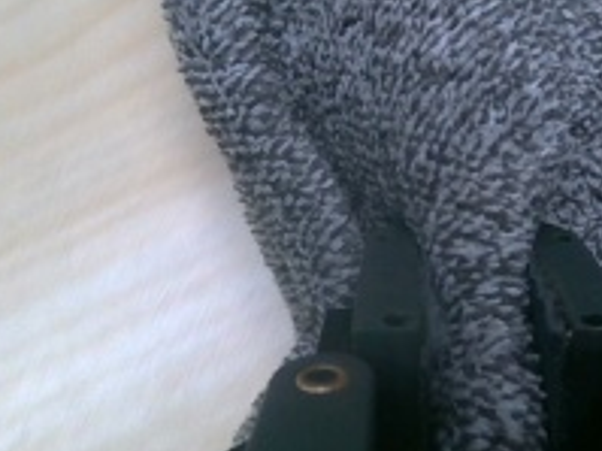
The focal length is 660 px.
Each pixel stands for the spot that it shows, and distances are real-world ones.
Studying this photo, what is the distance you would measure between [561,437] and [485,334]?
16 mm

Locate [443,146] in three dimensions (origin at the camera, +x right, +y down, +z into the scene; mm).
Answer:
(21, -11, 93)

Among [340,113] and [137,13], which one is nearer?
[340,113]

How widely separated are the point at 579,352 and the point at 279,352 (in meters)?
0.07

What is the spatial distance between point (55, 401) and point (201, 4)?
77mm

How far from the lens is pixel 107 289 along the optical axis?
13.3 centimetres

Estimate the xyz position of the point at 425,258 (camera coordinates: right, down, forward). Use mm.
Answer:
(17, 5, 89)

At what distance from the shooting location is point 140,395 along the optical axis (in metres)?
0.13

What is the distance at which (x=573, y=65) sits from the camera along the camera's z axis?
0.10 meters

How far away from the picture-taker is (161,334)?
0.426 ft

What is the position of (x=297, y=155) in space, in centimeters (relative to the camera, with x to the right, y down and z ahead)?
(0.0, -1.0, 10.0)

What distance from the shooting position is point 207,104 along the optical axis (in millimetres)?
103

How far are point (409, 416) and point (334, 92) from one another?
50 millimetres

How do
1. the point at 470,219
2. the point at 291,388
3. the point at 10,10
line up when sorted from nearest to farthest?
the point at 291,388 → the point at 470,219 → the point at 10,10

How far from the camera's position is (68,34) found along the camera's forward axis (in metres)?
0.15

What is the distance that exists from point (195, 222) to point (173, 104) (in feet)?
0.08

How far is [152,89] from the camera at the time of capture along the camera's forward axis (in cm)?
14.1

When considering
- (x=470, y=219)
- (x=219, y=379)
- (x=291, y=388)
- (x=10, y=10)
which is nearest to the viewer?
(x=291, y=388)

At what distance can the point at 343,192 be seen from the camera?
9.9 centimetres

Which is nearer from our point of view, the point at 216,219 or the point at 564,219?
the point at 564,219

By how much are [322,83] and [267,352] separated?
5.3cm

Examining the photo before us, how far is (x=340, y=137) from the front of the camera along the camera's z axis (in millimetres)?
100

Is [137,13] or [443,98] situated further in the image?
[137,13]
